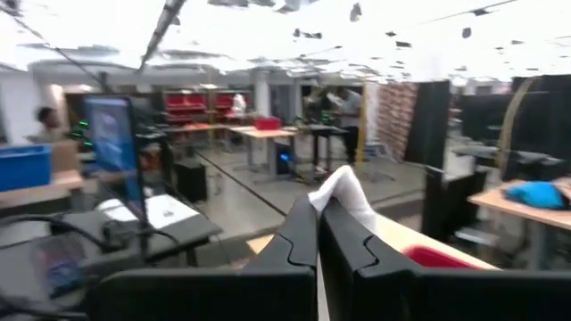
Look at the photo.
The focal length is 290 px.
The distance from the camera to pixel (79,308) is 86.6 centimeters.
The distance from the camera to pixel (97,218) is 142.8 centimeters.
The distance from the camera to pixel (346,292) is 6.6 centimeters.
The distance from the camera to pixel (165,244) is 107.0 centimeters.
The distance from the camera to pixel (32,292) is 93.2 centimeters.
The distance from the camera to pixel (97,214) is 145.2 centimeters.
